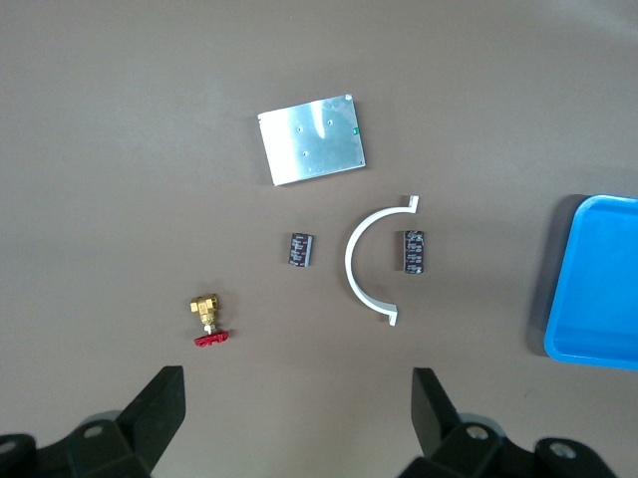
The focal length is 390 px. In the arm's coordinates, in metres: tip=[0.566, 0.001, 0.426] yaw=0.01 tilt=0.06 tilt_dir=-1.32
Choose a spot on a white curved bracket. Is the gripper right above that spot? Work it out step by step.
White curved bracket: at (384, 308)
Going straight down, the gripper lands at: (311, 245)
Gap right in the image ≈ 0.108 m
Gap up in the image ≈ -0.099 m
Image right, in the arm's axes = (cos(yaw), sin(yaw)) = (cos(0.01), sin(0.01)) = (1.000, 0.010)
Image up, in the arm's axes = (-sin(yaw), cos(yaw)) = (-0.010, 1.000)
Move = gap right · image right + gap up · image up = 0.108 · (1.000, 0.010) + (-0.099) · (-0.010, 1.000) = (0.109, -0.098) m
Goal = tip + move = (0.566, 0.001) + (0.109, -0.098) = (0.675, -0.097) m
Distance to move = √(0.109² + (-0.098)²) = 0.147 m
Lined up (within 0.02 m)? 0.147 ≥ 0.02, so no
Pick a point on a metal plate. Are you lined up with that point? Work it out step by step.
Metal plate: at (311, 138)
Going straight down, the gripper lands at: (311, 245)
Gap right in the image ≈ 0.003 m
Gap up in the image ≈ 0.150 m
Image right, in the arm's axes = (cos(yaw), sin(yaw)) = (cos(0.01), sin(0.01)) = (1.000, 0.010)
Image up, in the arm's axes = (-sin(yaw), cos(yaw)) = (-0.010, 1.000)
Move = gap right · image right + gap up · image up = 0.003 · (1.000, 0.010) + 0.150 · (-0.010, 1.000) = (0.002, 0.150) m
Goal = tip + move = (0.566, 0.001) + (0.002, 0.150) = (0.568, 0.151) m
Distance to move = √(0.002² + 0.150²) = 0.150 m
Lined up (within 0.02 m)? 0.150 ≥ 0.02, so no
